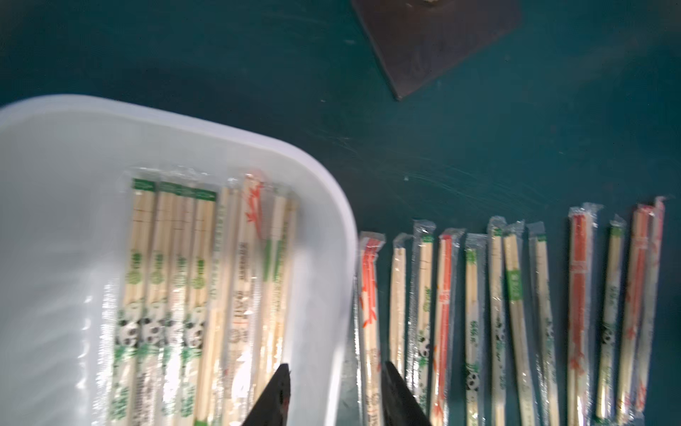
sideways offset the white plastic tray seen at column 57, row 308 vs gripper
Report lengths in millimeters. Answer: Left by 169 millimeters
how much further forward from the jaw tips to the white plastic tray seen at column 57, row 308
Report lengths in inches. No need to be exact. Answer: 2 inches
